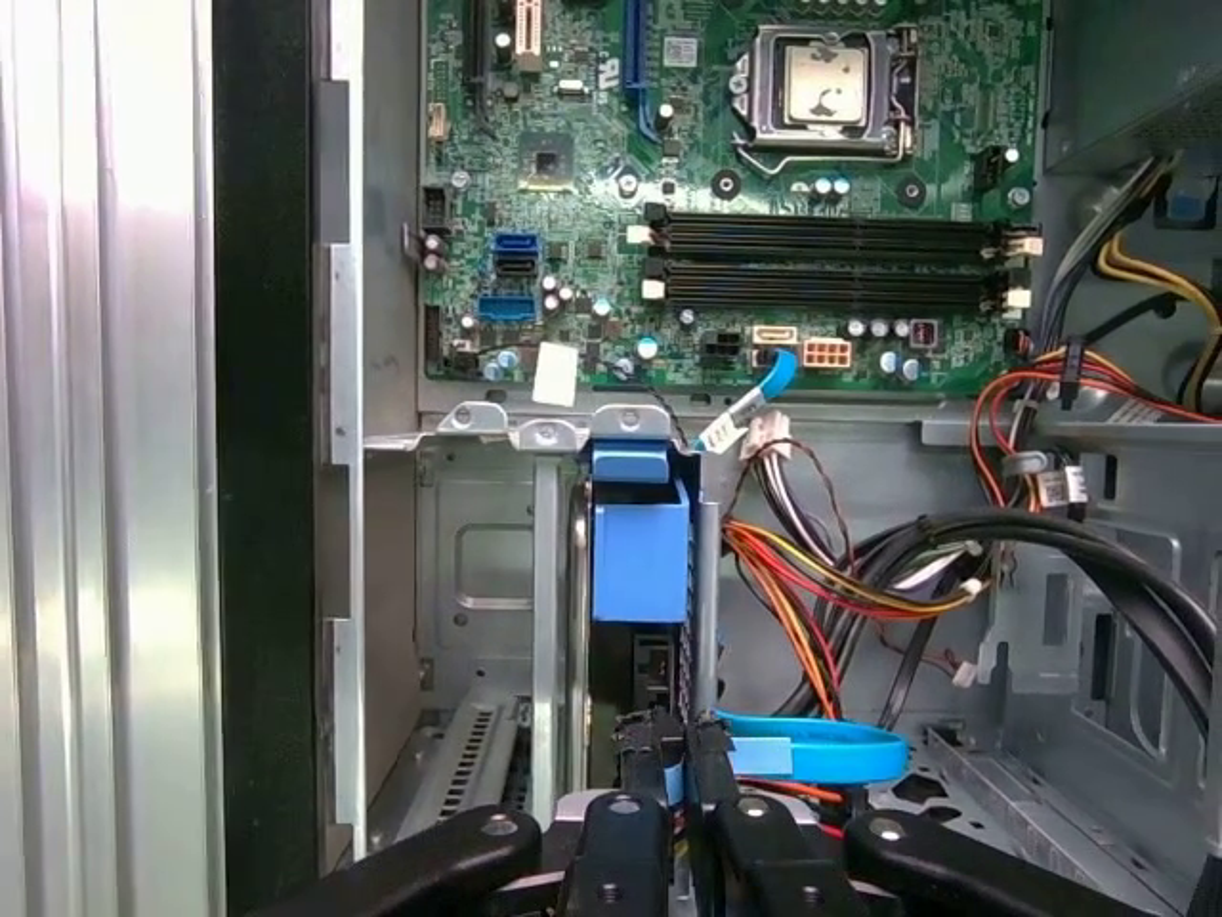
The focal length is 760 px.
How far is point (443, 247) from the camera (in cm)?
29.9
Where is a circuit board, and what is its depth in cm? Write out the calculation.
Location: (587, 115)
Edge pixels: (426, 186), (1031, 198)
Size in pixels = sqrt((1031 - 426)**2 + (198 - 186)**2) = 605 px
Physical size ~ 24.5 cm
Depth = focal length * physical size / size in pixels = 760 * 24.5 / 605 = 30.8 cm
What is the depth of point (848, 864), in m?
0.109
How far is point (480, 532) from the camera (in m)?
0.327
